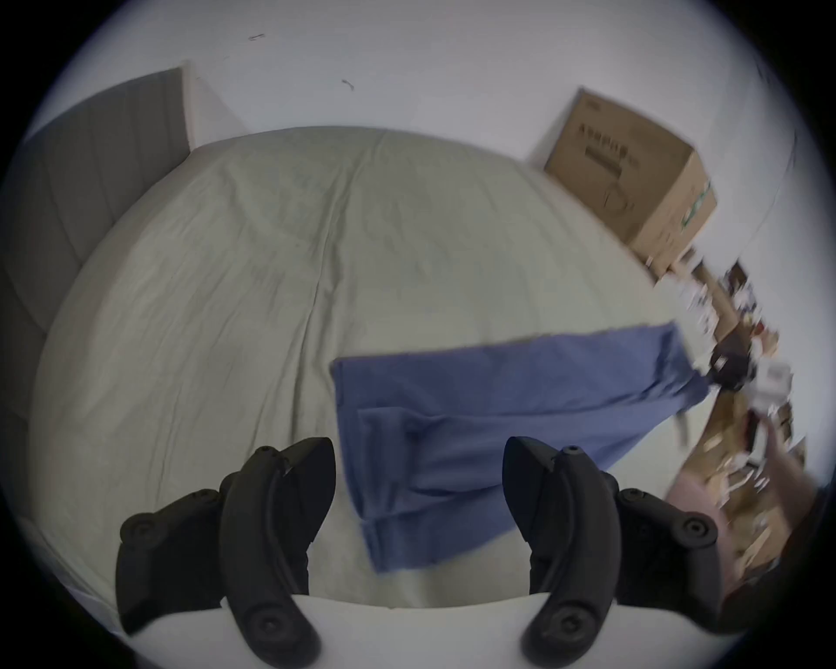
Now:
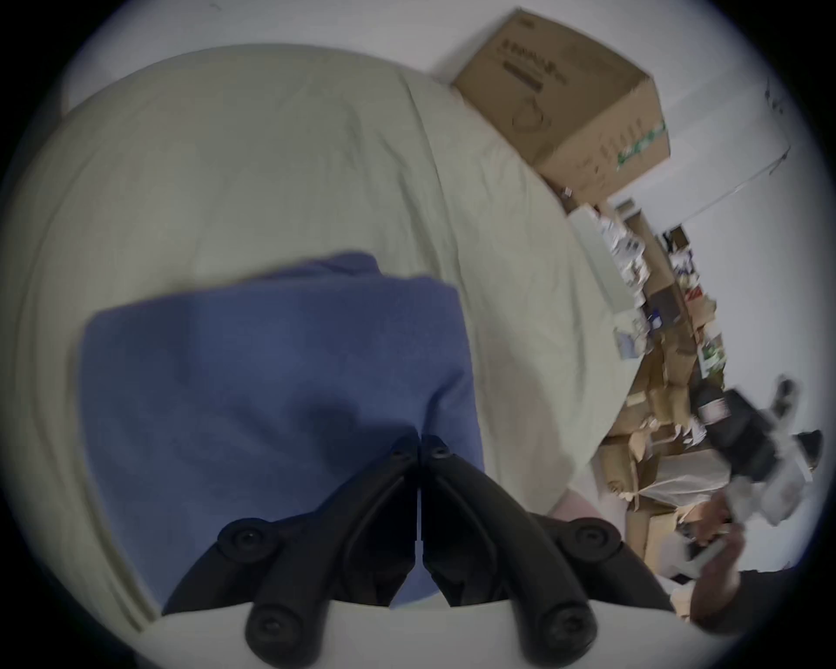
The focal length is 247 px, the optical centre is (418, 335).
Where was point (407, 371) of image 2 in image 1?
[626, 382]
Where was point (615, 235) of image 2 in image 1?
[689, 296]
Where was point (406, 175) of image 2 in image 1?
[586, 277]
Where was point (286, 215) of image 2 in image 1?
[561, 303]
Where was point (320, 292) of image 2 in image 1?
[591, 345]
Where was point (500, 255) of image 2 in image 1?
[635, 324]
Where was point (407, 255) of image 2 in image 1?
[607, 327]
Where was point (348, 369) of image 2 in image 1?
[608, 381]
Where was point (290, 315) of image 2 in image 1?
[586, 355]
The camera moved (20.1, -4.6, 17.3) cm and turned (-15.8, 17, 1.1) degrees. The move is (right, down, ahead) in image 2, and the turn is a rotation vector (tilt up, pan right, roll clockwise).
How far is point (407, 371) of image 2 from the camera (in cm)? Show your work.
Same point in image 1: (626, 382)
Lens distortion: too large to triangulate
Estimated depth ~ 15.9 cm
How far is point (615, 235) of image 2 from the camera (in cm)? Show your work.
Same point in image 1: (689, 296)
Lens distortion: too large to triangulate
Estimated depth ~ 47.2 cm
